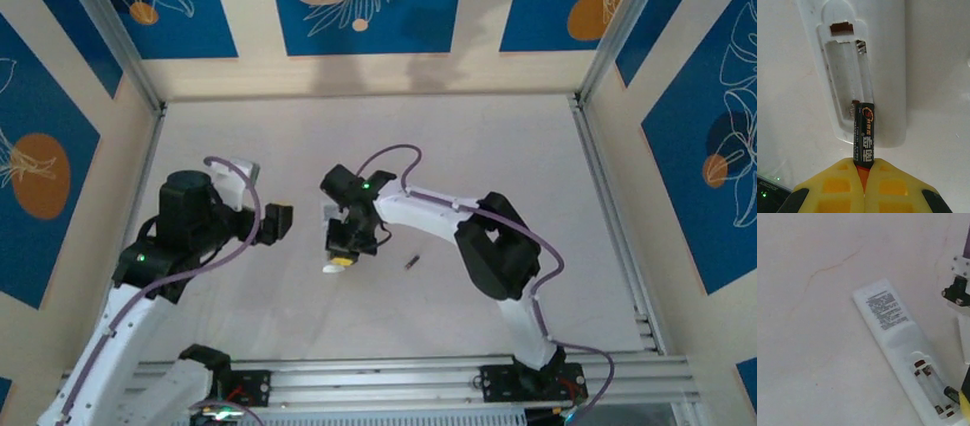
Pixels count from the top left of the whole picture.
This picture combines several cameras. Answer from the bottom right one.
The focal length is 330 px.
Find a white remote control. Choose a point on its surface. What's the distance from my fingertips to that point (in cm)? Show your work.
Where the fingertips would meet: at (882, 395), depth ≈ 9.4 cm
White remote control: at (897, 337), depth ≈ 35.9 cm
Ahead = object depth - fingertip depth = 35.9 - 9.4 = 26.5 cm
Right of the fingertips ≈ 2.1 cm
Down from the fingertips ≈ 3.4 cm
Total distance = √(ahead² + right² + down²) = √(26.5² + 2.1² + 3.4²) = 26.8 cm
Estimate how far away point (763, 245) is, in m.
0.419
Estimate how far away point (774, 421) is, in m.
0.317
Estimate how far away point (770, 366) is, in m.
0.343
